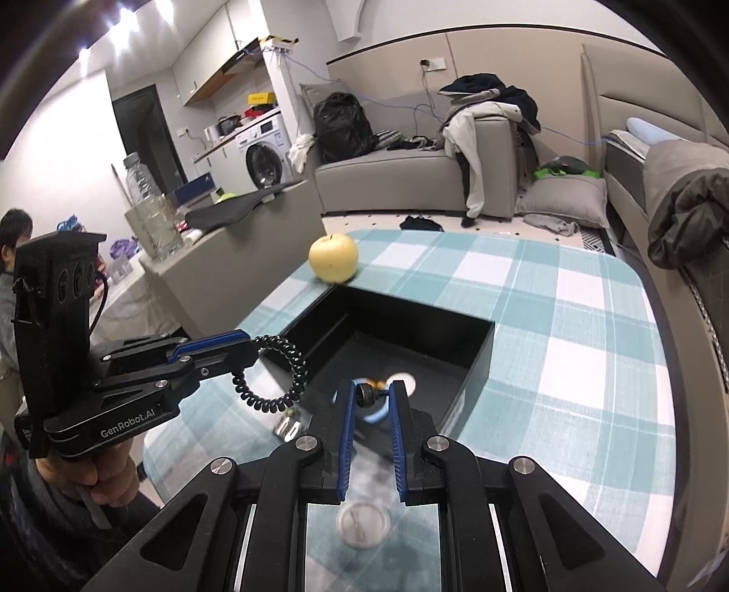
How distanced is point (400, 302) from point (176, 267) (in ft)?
1.196

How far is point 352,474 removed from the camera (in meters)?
0.208

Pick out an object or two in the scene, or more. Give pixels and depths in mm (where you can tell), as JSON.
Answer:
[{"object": "clear round lid", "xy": [362, 524]}, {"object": "silver watch", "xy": [287, 426], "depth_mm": 239}, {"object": "blue ring", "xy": [376, 415]}, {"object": "white disc", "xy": [408, 381]}, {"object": "bracelet", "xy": [292, 364]}]

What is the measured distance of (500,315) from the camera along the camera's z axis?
1.008ft

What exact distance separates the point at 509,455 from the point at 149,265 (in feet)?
2.194

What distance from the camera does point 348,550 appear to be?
157mm

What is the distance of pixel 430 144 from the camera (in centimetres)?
132.2

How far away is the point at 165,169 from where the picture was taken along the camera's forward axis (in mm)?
2310

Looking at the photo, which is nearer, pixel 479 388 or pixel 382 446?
pixel 382 446

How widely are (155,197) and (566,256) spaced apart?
70.0 centimetres

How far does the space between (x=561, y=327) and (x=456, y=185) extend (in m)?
1.123

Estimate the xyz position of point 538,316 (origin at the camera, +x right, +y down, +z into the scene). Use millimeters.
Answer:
(195, 1, 290)

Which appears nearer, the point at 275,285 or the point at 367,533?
the point at 367,533

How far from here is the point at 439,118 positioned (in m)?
1.395

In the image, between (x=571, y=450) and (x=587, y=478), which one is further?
(x=571, y=450)

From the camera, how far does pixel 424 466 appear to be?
0.228 feet

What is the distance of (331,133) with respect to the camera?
1376mm

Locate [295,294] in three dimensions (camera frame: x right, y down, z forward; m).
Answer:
(-0.124, -0.034, 0.440)
